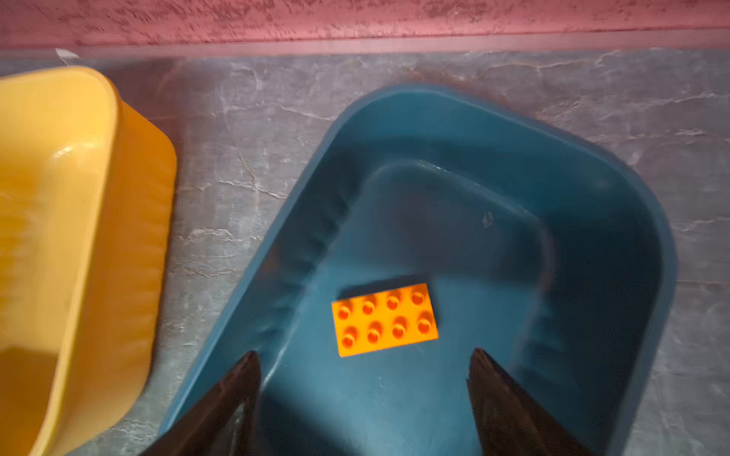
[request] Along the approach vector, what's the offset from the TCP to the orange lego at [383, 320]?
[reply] 2.3 inches
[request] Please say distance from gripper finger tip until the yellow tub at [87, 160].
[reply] 12.2 inches
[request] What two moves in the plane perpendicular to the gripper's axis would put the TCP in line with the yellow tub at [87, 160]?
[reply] 9.9 inches to the left / 1.1 inches up
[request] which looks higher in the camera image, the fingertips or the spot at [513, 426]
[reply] the fingertips
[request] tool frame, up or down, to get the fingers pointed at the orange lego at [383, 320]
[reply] down
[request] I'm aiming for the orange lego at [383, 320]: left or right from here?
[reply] right
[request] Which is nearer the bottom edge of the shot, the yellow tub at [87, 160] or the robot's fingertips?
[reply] the robot's fingertips
